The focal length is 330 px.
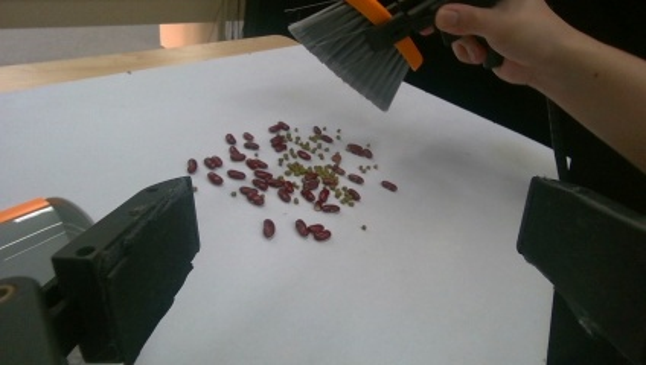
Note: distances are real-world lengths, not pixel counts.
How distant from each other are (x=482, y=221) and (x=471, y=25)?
0.184 metres

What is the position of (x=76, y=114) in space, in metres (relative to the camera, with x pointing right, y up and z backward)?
(-0.235, 0.065, -0.313)

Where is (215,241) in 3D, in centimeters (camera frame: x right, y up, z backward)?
(-7.7, -4.2, -23.7)

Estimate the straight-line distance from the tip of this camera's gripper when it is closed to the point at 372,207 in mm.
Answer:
200

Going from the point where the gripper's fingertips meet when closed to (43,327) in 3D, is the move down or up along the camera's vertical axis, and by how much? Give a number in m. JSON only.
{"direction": "down", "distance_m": 0.019}

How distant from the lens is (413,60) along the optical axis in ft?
1.145

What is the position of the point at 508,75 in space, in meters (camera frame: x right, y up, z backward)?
(0.193, 0.112, -0.342)

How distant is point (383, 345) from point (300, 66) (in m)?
0.461

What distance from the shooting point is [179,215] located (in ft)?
0.264

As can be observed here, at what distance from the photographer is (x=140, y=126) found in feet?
1.054

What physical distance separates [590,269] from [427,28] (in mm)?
292

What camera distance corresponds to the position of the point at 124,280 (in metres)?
0.061

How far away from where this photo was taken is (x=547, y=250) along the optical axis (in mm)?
82

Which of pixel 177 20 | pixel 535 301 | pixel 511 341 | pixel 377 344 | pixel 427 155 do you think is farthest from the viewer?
pixel 177 20

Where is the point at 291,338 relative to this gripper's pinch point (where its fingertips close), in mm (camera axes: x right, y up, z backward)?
(-28, -90, -84)

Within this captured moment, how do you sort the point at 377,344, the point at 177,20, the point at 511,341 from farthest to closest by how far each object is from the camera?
1. the point at 177,20
2. the point at 511,341
3. the point at 377,344

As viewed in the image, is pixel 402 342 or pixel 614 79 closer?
pixel 402 342

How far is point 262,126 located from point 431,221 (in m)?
0.207

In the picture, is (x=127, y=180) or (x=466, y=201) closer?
(x=127, y=180)

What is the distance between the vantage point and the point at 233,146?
332 mm

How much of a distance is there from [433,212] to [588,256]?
10.16 inches

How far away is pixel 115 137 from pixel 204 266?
0.169m

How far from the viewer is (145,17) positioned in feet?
4.873

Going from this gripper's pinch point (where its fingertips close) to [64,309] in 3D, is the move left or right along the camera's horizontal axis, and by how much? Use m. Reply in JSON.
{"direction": "left", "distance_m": 0.053}

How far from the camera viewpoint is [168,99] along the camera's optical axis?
14.70 inches

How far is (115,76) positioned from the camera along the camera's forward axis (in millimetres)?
386

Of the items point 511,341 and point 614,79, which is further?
point 614,79
